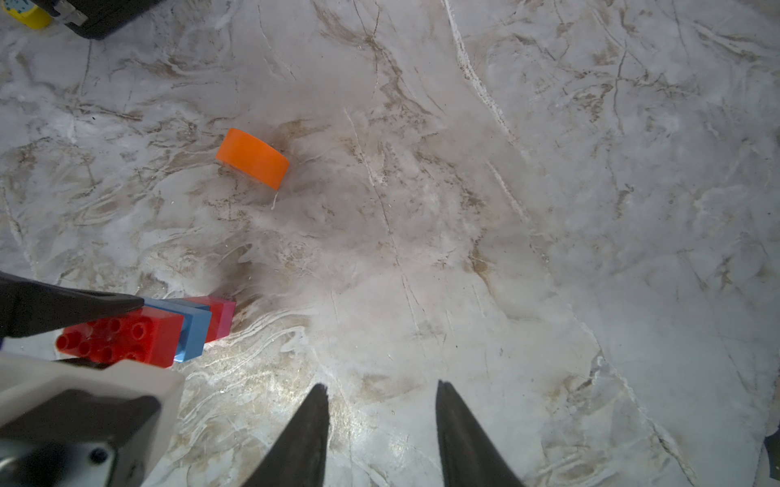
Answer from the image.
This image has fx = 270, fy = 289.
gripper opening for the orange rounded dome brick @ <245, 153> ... 3.2 centimetres
